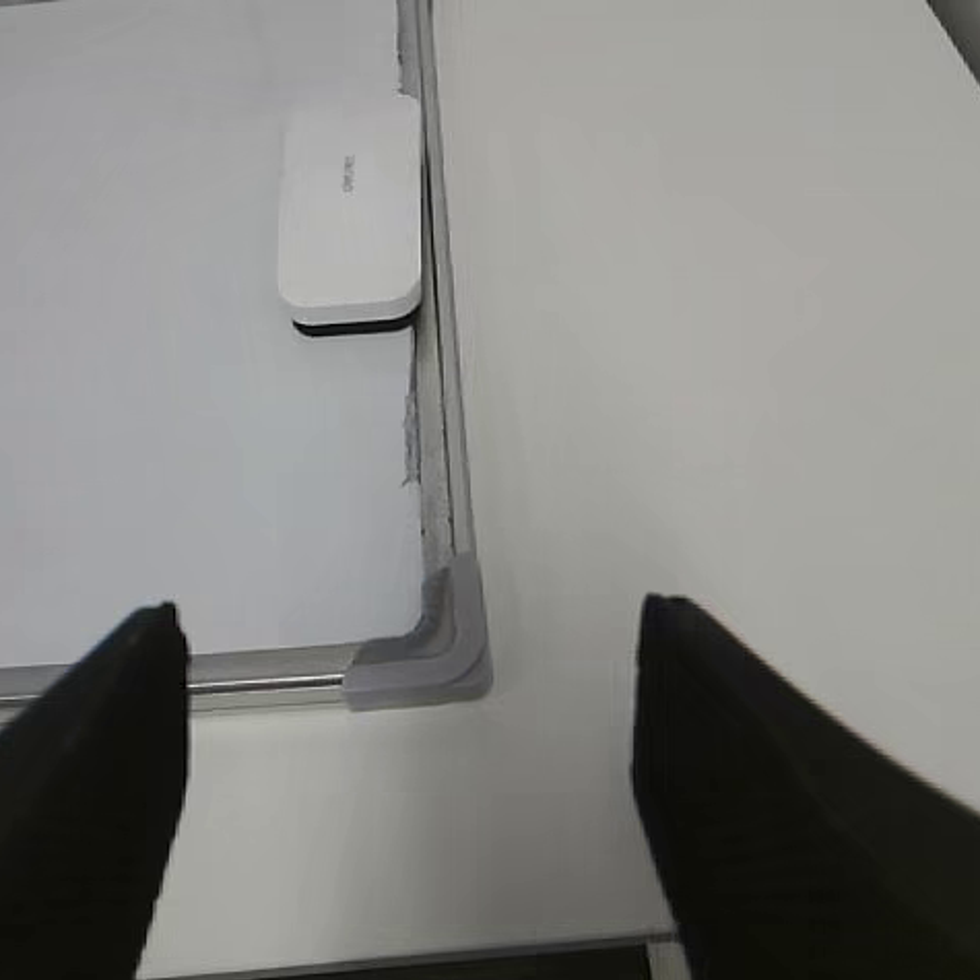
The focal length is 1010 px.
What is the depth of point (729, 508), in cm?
35.2
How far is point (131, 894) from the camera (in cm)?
10.0
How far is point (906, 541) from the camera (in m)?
0.34
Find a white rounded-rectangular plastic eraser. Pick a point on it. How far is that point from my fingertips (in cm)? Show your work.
Where the fingertips would meet: pixel (405, 670), depth ≈ 12.1 cm
White rounded-rectangular plastic eraser: pixel (349, 221), depth ≈ 43.1 cm
Ahead = object depth − fingertip depth = 43.1 − 12.1 = 31.0 cm
Right of the fingertips ≈ -2.7 cm
Down from the fingertips ≈ -12.6 cm
Total distance = √(ahead² + right² + down²) = √(31.0² + (-2.7)² + (-12.6)²) = 33.6 cm
